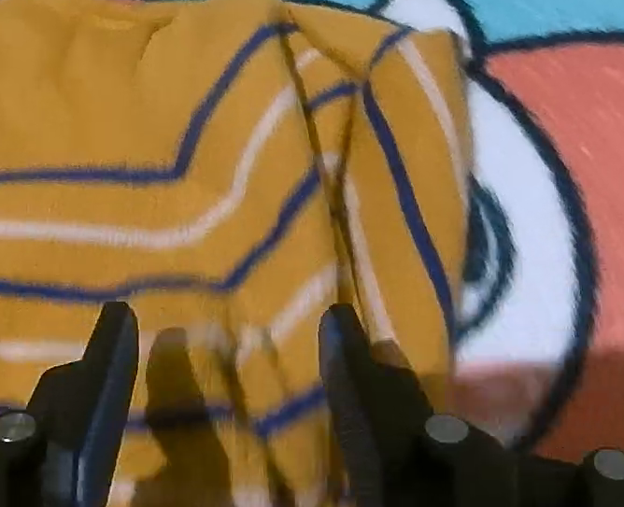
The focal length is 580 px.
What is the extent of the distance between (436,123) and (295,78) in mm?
48

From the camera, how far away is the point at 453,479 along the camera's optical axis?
0.07 m

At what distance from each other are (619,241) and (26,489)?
0.19m

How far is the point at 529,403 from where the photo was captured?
0.17 m

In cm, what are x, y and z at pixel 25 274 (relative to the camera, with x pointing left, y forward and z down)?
(9.1, 16.9, 0.9)

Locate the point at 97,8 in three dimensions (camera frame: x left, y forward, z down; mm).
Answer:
(100, 239, -114)

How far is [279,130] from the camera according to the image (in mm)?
163

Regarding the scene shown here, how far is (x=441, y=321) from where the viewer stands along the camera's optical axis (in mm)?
169

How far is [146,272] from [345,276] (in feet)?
0.19

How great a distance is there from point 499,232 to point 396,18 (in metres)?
0.11

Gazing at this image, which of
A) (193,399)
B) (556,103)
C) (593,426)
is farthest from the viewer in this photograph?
(556,103)

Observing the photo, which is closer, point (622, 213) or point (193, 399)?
point (193, 399)

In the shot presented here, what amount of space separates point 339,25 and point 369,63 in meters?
0.04

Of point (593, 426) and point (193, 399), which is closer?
point (193, 399)

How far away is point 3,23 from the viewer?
242mm

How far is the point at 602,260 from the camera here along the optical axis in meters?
0.18

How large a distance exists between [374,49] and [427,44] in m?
0.03

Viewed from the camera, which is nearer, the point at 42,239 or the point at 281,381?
the point at 281,381

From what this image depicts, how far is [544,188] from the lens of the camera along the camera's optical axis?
7.61 inches

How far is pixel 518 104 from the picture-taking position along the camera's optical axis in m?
0.20

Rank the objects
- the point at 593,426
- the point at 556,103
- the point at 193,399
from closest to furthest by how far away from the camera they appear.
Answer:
the point at 193,399
the point at 593,426
the point at 556,103

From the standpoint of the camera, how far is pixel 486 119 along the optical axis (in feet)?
0.68

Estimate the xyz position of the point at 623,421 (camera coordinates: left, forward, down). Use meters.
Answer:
(-0.102, 0.162, 0.057)
